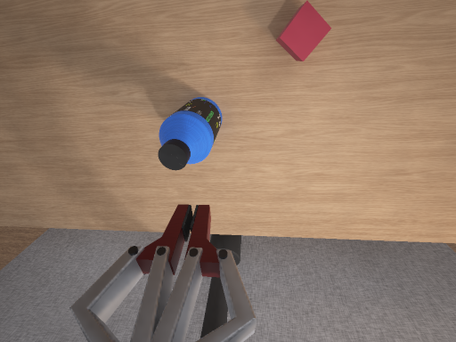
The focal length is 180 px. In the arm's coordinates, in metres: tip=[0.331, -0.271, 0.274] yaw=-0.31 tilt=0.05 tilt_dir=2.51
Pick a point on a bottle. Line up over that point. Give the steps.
Bottle: at (189, 134)
Going straight down, the gripper lands at: (226, 122)
Offset right in the image ≈ -0.027 m
Offset up in the image ≈ 0.024 m, after correcting for the viewing angle (in raw pixels, the point is below the landing spot)
Image right, in the arm's axes = (cos(yaw), sin(yaw)) = (cos(-0.31), sin(-0.31)) = (0.952, -0.305)
Image up, in the arm's axes = (-sin(yaw), cos(yaw)) = (0.305, 0.952)
Move = offset right × image right + offset up × image up = -0.027 × (0.952, -0.305) + 0.024 × (0.305, 0.952) = (-0.018, 0.031) m
Goal = tip + move = (0.331, -0.271) + (-0.018, 0.031) = (0.313, -0.240) m
Length of the move = √((-0.018)² + 0.031²) = 0.036 m
Lined up before the move (within 0.02 m)? 0.036 ≥ 0.02, so no
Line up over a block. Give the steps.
Block: at (303, 32)
Going straight down, the gripper lands at: (226, 122)
Offset right in the image ≈ 0.092 m
Offset up in the image ≈ 0.115 m
Image right, in the arm's axes = (cos(yaw), sin(yaw)) = (cos(-0.31), sin(-0.31)) = (0.952, -0.305)
Image up, in the arm's axes = (-sin(yaw), cos(yaw)) = (0.305, 0.952)
Move = offset right × image right + offset up × image up = 0.092 × (0.952, -0.305) + 0.115 × (0.305, 0.952) = (0.123, 0.081) m
Goal = tip + move = (0.331, -0.271) + (0.123, 0.081) = (0.454, -0.190) m
Length of the move = √(0.123² + 0.081²) = 0.147 m
Lined up before the move (within 0.02 m)? 0.147 ≥ 0.02, so no
